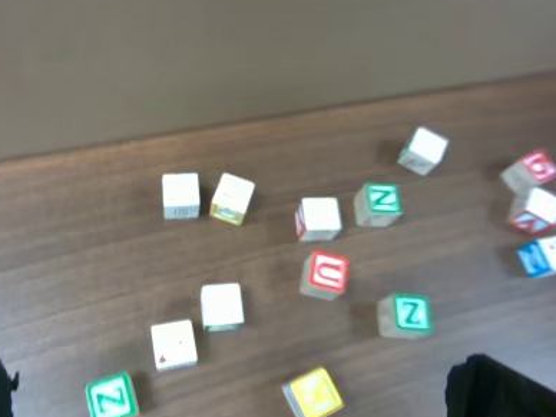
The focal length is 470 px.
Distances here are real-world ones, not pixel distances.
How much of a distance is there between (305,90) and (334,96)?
0.038 meters

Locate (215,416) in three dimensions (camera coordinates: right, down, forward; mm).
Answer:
(-47, 157, 345)

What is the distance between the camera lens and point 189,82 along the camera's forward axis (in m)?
0.389

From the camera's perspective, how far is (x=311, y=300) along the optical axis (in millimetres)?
398

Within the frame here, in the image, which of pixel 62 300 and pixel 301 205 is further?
pixel 301 205

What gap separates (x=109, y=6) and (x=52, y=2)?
35mm

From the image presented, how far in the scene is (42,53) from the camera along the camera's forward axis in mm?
310

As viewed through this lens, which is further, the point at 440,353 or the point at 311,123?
the point at 311,123

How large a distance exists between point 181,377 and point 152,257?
0.331 feet

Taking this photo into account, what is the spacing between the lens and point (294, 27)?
0.371 metres

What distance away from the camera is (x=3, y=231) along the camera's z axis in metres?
0.369

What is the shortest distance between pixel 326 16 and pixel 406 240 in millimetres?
208

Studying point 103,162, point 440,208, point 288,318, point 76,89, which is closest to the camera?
point 76,89

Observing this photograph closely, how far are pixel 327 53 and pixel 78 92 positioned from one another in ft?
0.697

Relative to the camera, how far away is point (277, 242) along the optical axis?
413 millimetres

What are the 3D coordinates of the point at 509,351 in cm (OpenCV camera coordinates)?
(19.7, 12.3, 41.3)

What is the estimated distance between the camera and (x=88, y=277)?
368 millimetres

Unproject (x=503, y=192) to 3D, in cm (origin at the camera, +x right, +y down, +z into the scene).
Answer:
(22.3, -1.5, 48.3)

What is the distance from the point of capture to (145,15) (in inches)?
12.25

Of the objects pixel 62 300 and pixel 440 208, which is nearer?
pixel 62 300

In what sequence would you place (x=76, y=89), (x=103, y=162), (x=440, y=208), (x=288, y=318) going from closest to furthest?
1. (x=76, y=89)
2. (x=288, y=318)
3. (x=103, y=162)
4. (x=440, y=208)

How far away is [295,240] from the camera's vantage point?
418 millimetres
